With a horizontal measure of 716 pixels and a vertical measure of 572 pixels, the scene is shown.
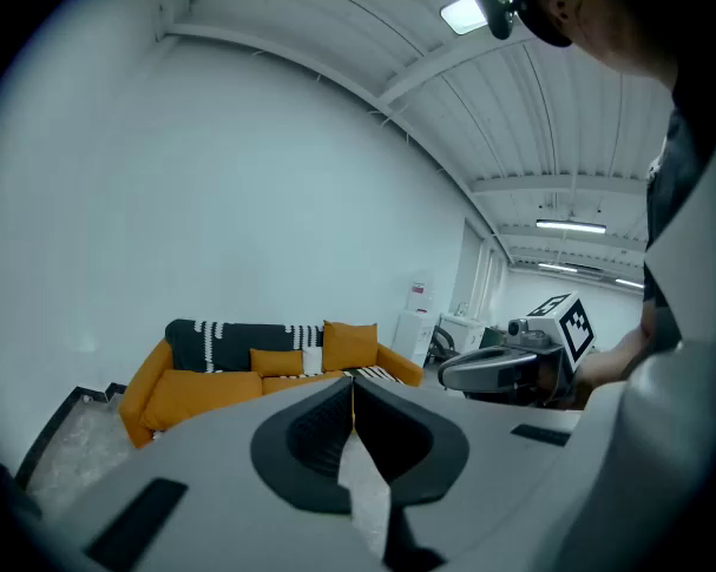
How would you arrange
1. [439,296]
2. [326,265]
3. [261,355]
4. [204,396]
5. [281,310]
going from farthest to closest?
[439,296] → [326,265] → [281,310] → [261,355] → [204,396]

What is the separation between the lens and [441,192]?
2.168 m

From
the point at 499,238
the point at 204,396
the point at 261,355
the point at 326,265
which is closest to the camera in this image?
the point at 204,396

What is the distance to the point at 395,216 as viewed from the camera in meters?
1.725

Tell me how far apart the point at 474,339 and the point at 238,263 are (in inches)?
122.55

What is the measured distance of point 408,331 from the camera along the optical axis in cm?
182.5

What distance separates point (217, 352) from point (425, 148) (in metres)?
2.701

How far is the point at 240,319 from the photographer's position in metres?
1.042

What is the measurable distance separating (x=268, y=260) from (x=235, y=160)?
0.709 meters

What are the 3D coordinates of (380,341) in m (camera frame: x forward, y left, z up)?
(1.845, -0.241, -0.591)

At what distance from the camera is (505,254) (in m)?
4.518

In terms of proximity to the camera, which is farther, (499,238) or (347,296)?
(499,238)

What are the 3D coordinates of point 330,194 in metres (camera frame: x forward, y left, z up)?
(1.302, 0.208, 0.725)

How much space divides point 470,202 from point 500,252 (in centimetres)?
261.6

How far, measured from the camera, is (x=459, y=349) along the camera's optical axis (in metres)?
2.276

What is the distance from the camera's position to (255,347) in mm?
1031

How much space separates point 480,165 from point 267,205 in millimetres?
2671

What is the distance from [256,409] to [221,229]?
1.235 metres

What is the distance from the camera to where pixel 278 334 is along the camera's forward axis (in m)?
1.153

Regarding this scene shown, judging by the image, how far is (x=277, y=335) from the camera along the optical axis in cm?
114.5

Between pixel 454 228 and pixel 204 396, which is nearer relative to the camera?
pixel 204 396

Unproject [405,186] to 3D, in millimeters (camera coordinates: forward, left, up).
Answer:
(1752, -512, 1064)

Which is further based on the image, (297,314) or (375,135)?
(375,135)
